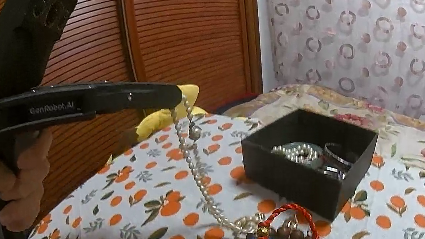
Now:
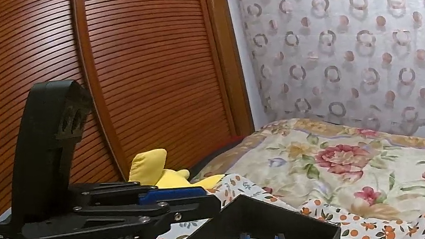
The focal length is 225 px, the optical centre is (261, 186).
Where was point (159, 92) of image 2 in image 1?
[189, 39]
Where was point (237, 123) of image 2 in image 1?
[252, 81]
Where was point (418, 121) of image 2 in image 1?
[421, 109]
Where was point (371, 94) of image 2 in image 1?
[381, 77]
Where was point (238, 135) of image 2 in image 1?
[252, 91]
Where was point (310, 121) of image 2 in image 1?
[322, 89]
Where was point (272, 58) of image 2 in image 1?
[291, 28]
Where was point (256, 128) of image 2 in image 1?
[266, 89]
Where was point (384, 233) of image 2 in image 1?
hidden
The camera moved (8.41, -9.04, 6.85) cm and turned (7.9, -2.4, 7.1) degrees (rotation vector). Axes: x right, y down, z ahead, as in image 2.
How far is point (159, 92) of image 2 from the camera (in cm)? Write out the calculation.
Match in image 1: (189, 39)
Lens distortion: too large to triangulate
Depth: about 85.6 cm
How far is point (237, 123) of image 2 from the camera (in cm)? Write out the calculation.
Match in image 1: (252, 81)
Lens distortion: too large to triangulate
Depth: about 134.9 cm
